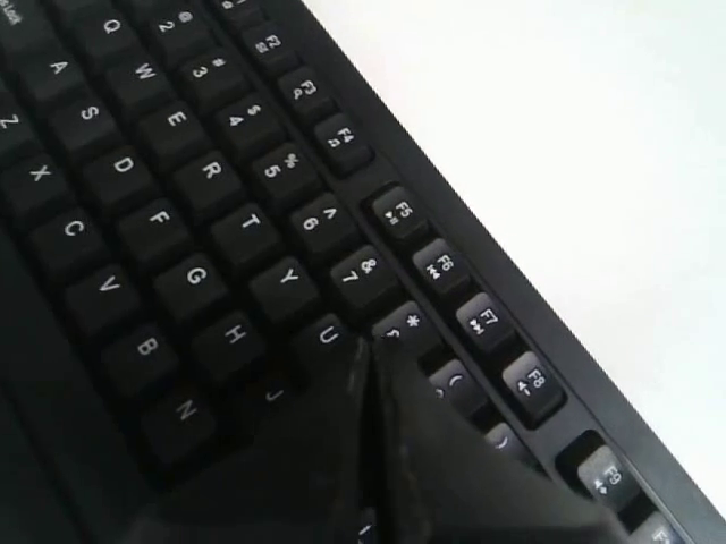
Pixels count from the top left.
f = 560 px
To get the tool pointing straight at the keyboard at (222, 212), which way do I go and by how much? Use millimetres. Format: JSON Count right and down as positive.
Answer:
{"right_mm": -39, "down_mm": -30}
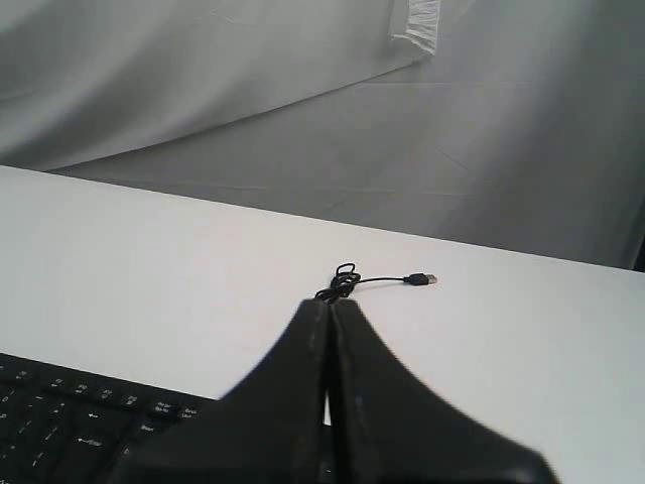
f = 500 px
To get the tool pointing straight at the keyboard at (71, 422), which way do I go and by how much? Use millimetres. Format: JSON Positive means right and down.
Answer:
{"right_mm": -163, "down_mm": 162}
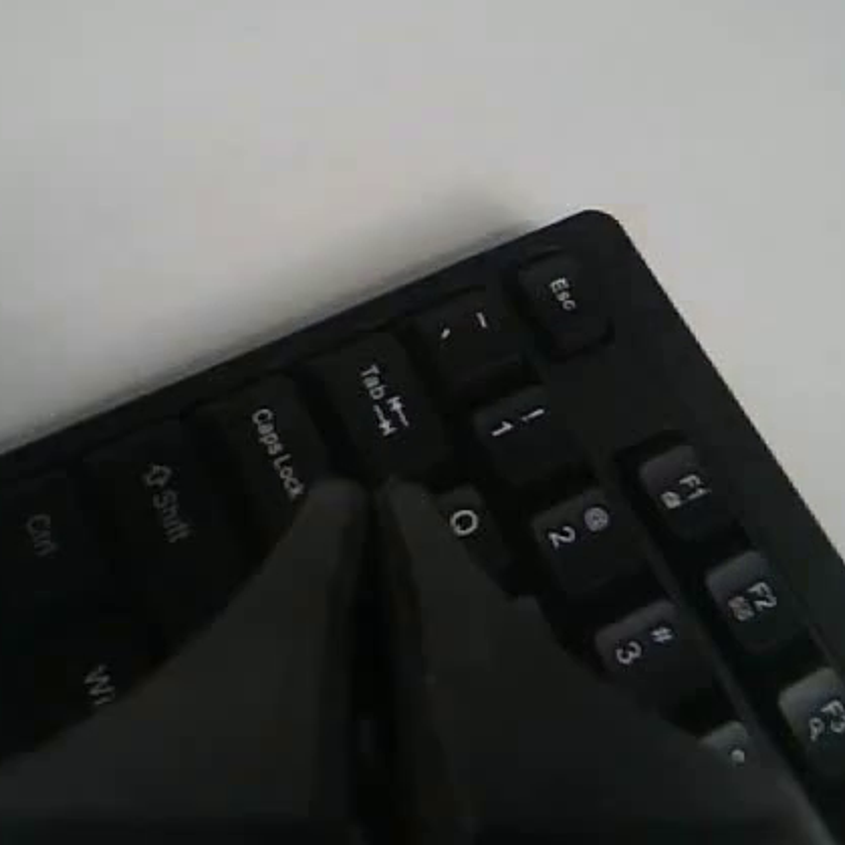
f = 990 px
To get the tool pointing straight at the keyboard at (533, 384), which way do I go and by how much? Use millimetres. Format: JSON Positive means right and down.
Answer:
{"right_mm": 29, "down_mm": -6}
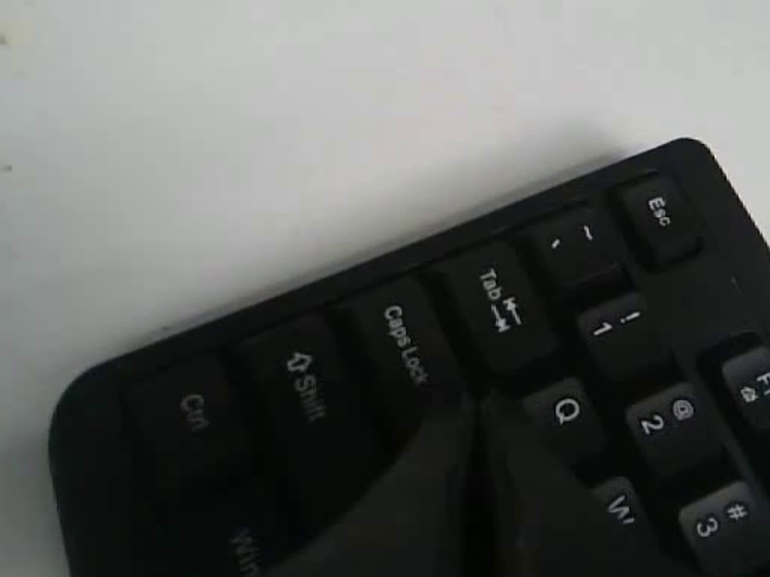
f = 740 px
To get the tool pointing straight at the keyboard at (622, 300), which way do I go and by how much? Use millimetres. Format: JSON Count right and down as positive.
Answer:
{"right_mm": 28, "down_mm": -21}
